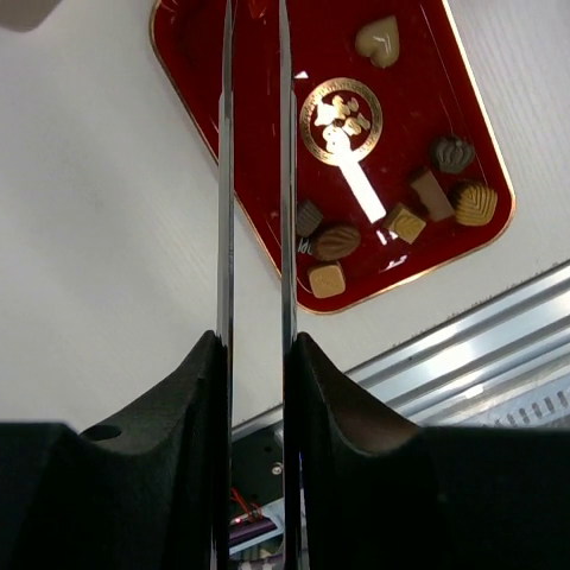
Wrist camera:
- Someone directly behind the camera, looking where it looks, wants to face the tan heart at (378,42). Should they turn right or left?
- Right.
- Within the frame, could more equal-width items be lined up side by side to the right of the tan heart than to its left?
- No.
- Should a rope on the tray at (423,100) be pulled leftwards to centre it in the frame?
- Yes.
